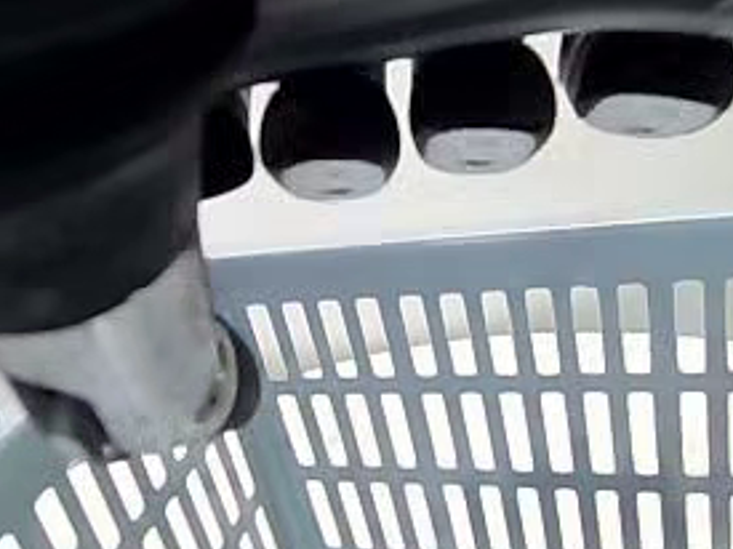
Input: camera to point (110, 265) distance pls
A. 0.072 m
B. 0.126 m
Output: A
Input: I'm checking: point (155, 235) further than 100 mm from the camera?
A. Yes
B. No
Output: B
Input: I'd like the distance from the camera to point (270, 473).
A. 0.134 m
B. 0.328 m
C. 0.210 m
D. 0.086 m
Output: B
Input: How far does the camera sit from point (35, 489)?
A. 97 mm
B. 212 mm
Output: B
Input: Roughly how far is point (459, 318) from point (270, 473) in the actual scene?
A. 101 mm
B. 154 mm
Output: A
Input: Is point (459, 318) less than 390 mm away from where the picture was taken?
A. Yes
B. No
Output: A
